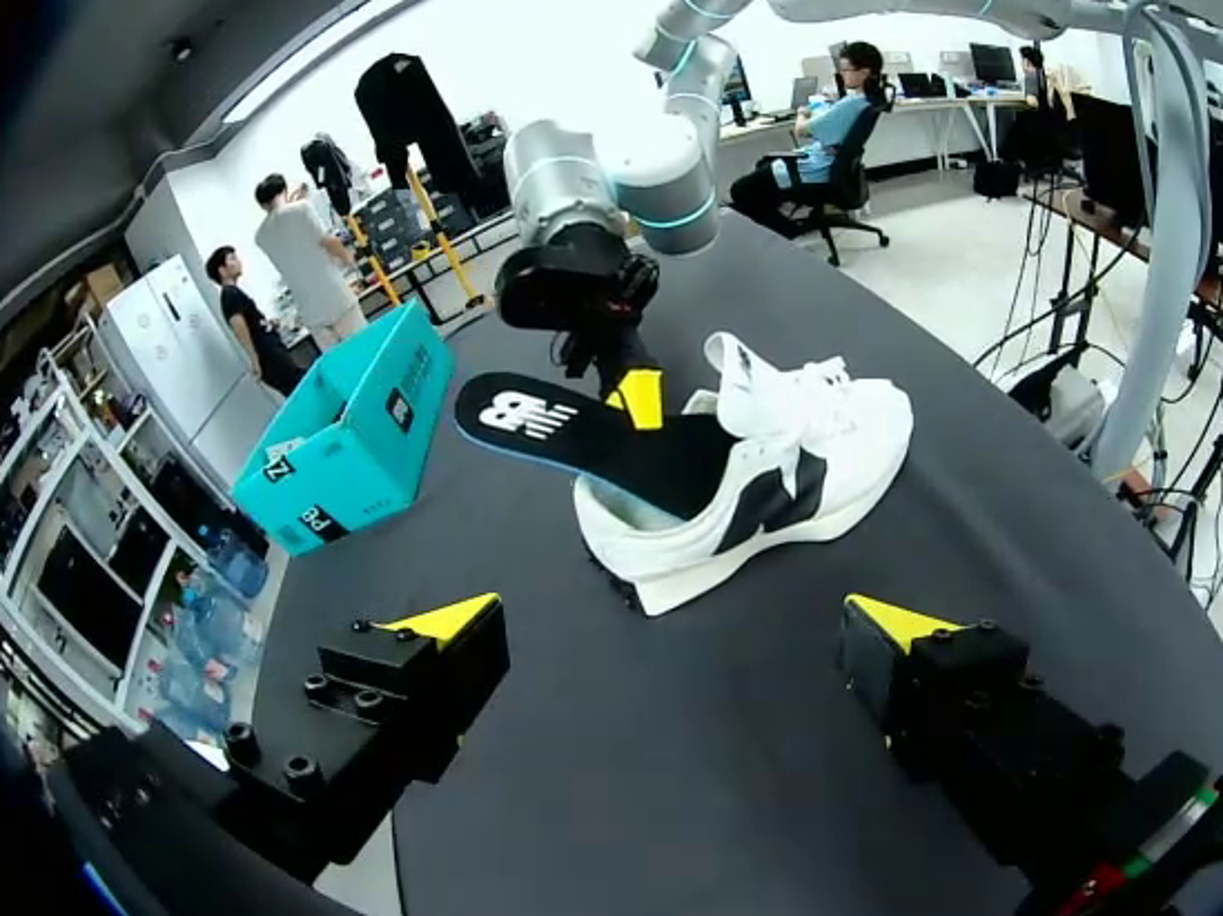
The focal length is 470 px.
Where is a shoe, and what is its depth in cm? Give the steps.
Location: (820, 435)
Endpoints: (635, 590), (843, 367)
Apparent span = sqrt((843 - 635)^2 + (590 - 367)^2) = 305 px
Real span ≈ 24.0 cm
Distance from the camera = focal length * real span / apparent span = 470 * 24.0 / 305 = 37.0 cm
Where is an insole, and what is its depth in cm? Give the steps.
Location: (524, 415)
Endpoints: (468, 382), (720, 476)
Apparent span = sqrt((720 - 468)^2 + (476 - 382)^2) = 269 px
Real span ≈ 18.9 cm
Distance from the camera = focal length * real span / apparent span = 470 * 18.9 / 269 = 33.0 cm
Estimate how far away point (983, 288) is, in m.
1.812
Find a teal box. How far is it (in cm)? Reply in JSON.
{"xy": [364, 408], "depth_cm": 50.7}
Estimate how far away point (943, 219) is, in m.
2.467
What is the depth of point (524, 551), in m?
0.438
